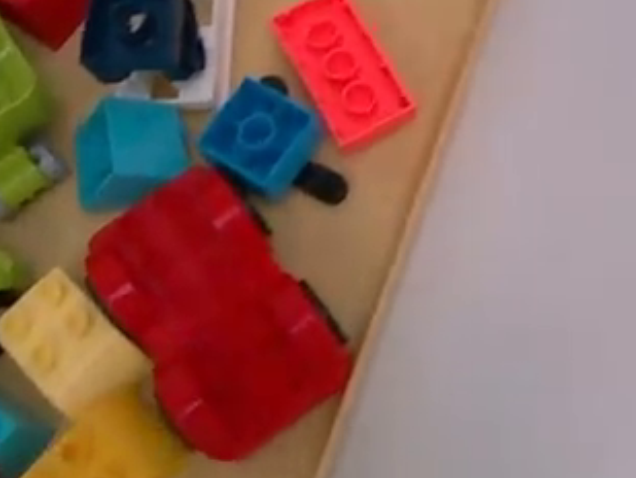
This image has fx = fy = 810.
Query: Where along the depth axis is the point at column 437, row 132, counting from the camera (mm)? Roughly is fine. Just the number.
Result: 302
Query: Work out how far the point at column 534, row 85 is from the camera's viewpoint. I need it in mm. Roughly is fine. Just the number.
Result: 302
Query: Depth to the point at column 379, row 60, please. I need it in mm. Roughly is fine. Just the number.
Result: 307
Query: What distance is the point at column 513, row 272 from the camera at (mm)? Roughly is fine. Just the number.
Result: 281
Query: At what distance from the camera does the point at column 101, row 190 appear (mm)? Roughly is fine. Just the number.
Result: 298
Query: Give the depth of the point at column 213, row 264 relative to the camera. I need it in mm. Roughly is fine. Just the number.
Result: 278
Query: Determine whether the point at column 184, row 42 is positioned at a distance of less than 170 millimetres from the camera.
Result: nope
